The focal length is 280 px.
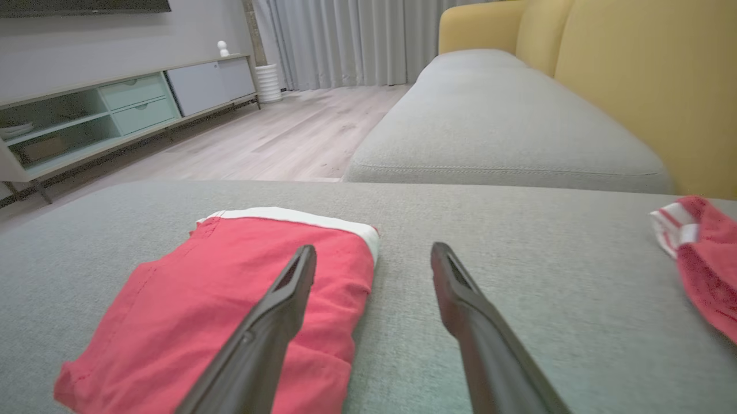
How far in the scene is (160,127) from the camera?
1874 millimetres

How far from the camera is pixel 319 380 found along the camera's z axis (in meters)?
0.12

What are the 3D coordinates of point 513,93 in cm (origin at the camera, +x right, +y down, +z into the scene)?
(37.3, -35.6, 72.7)

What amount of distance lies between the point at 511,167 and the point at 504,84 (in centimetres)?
53.0

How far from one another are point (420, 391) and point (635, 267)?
177mm

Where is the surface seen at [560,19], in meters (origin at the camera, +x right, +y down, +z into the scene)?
(0.785, -0.867, 1.120)

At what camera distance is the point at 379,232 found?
0.822ft

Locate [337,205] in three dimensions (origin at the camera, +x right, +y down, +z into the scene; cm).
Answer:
(-3.5, -2.7, 30.7)

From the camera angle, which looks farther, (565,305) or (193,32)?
(193,32)

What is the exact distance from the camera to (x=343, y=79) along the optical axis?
3427 millimetres

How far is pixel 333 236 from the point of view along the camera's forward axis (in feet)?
0.62

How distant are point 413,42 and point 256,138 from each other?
7.026 feet

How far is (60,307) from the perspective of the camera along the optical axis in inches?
8.44

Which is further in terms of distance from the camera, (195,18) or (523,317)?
(195,18)

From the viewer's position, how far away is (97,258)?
26.6 cm

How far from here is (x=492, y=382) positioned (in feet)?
0.20

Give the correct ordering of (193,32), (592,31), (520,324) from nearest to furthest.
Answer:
(520,324), (592,31), (193,32)

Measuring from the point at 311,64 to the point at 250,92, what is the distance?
115.0 cm

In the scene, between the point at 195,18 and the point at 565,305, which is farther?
the point at 195,18

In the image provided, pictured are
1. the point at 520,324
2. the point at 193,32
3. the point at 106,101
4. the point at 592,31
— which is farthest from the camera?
the point at 193,32

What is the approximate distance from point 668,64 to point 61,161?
2.35 m

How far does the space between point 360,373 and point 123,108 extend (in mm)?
2265

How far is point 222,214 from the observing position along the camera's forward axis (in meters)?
0.22
